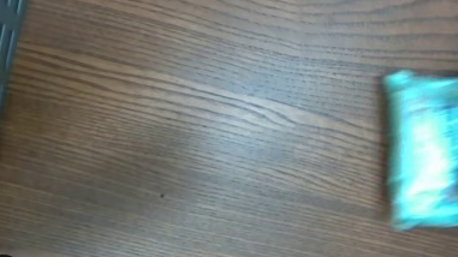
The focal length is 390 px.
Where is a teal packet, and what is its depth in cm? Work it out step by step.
Location: (445, 109)
Opposite edges: (443, 78), (450, 226)
Apparent size = sqrt((450 - 443)**2 + (226 - 78)**2) = 148 px
Physical size ~ 12.9 cm
Depth = focal length * physical size / apparent size = 390 * 12.9 / 148 = 34.0 cm
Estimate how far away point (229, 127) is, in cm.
32.5
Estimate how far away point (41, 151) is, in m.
0.311
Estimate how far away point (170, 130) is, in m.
0.320
